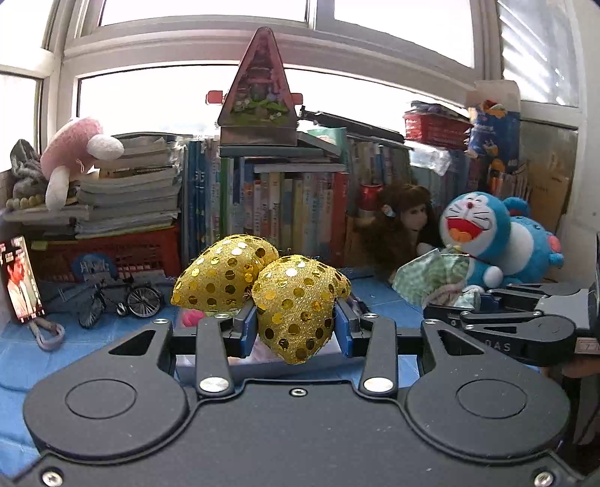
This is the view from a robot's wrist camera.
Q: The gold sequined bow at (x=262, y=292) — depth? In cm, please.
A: 13.7 centimeters.
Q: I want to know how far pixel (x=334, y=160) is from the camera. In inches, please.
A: 24.0 inches.
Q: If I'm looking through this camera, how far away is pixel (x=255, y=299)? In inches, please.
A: 5.4 inches.
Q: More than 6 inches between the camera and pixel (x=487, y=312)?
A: Yes.
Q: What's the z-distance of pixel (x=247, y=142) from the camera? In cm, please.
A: 54.0 centimeters.
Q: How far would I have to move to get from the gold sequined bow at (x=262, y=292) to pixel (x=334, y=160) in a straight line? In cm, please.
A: 52.0 centimeters.
